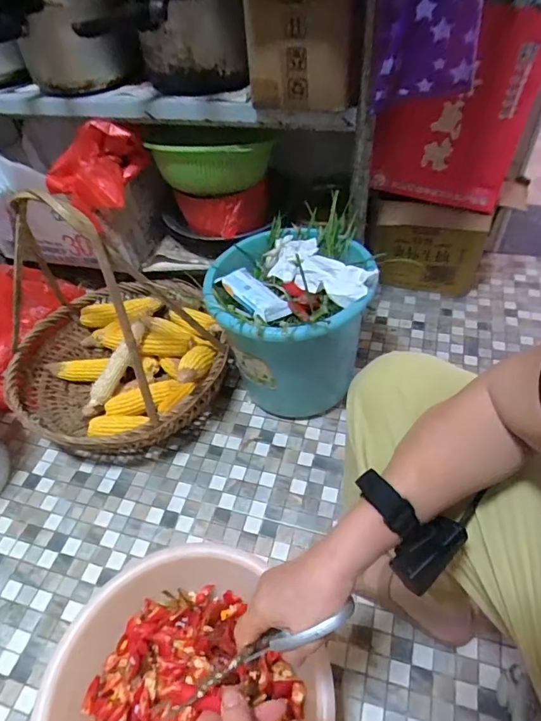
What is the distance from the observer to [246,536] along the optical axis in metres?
0.78

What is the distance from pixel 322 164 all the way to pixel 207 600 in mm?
906

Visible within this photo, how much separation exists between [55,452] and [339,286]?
0.65m

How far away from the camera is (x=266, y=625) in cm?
38.8

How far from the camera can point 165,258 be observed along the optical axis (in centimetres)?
112.6

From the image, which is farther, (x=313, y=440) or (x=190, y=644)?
(x=313, y=440)

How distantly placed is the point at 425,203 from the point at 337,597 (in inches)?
33.21

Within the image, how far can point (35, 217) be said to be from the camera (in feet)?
3.30

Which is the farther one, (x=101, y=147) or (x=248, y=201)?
(x=248, y=201)

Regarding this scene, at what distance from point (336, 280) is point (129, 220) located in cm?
59.1

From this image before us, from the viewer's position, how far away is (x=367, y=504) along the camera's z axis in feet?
1.29

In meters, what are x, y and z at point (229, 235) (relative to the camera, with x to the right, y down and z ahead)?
(-0.094, -0.288, 1.046)

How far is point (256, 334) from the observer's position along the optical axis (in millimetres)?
711

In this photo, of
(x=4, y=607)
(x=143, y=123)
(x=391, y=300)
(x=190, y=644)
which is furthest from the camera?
(x=391, y=300)

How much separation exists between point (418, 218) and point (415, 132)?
0.17 metres

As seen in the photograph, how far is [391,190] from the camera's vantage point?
100.5 centimetres

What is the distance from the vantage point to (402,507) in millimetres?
385

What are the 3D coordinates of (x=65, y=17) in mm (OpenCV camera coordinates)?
(-347, -581, 769)

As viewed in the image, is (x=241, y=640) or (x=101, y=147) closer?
(x=241, y=640)

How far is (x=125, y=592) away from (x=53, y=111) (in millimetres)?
903

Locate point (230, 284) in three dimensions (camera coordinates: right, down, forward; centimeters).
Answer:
(-7.0, -13.2, 79.1)

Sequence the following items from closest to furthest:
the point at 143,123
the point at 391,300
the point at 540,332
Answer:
the point at 143,123
the point at 540,332
the point at 391,300

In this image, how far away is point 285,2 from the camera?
0.62 m
